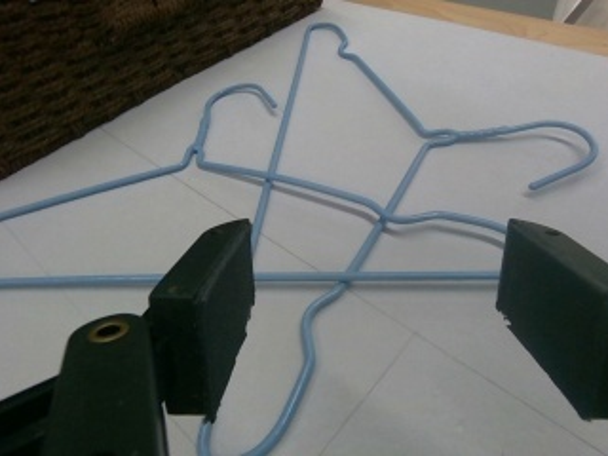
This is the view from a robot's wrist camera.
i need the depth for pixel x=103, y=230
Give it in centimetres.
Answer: Pixel x=103, y=230 sits about 25.6 centimetres away.
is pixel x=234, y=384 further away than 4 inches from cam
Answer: Yes.
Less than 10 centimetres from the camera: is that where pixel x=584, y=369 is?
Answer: Yes.
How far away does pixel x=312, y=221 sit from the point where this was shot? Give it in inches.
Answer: Pixel x=312, y=221 sits about 9.3 inches away.
